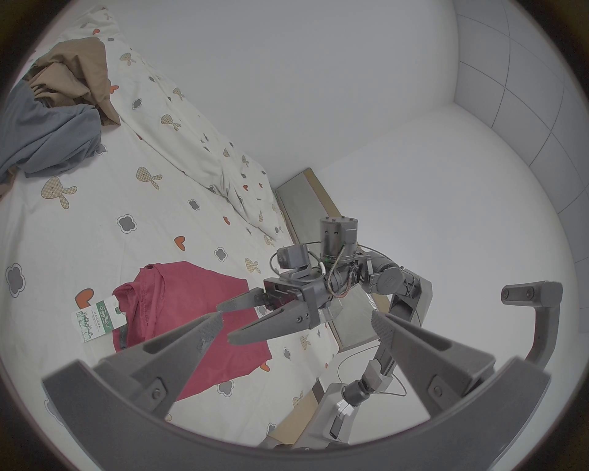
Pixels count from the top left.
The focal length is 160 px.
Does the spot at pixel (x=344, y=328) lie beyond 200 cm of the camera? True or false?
False

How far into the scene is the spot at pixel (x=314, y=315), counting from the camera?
15.2 cm

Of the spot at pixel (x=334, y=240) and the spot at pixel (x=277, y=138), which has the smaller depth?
The spot at pixel (x=334, y=240)

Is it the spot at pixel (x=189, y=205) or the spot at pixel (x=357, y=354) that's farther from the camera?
The spot at pixel (x=357, y=354)

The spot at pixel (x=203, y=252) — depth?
42.2 cm

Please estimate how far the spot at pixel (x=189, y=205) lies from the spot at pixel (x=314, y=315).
49.8 cm

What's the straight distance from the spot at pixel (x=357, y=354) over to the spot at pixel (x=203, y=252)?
89.9 cm

